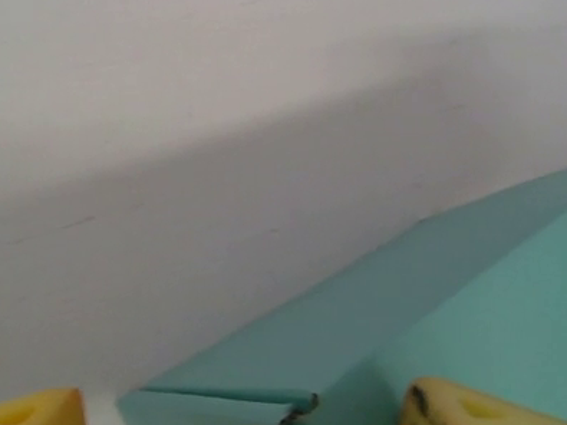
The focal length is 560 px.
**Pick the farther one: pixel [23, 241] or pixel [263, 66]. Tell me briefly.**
Looks like pixel [263, 66].

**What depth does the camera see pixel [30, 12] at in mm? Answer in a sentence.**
That's 177 mm.

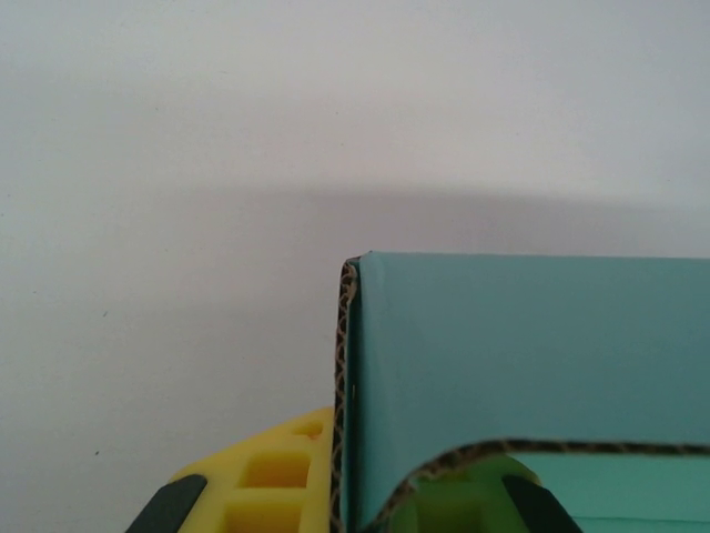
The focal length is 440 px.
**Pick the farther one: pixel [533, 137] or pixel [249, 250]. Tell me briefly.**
Looks like pixel [533, 137].

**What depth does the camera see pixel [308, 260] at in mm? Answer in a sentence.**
That's 183 mm.

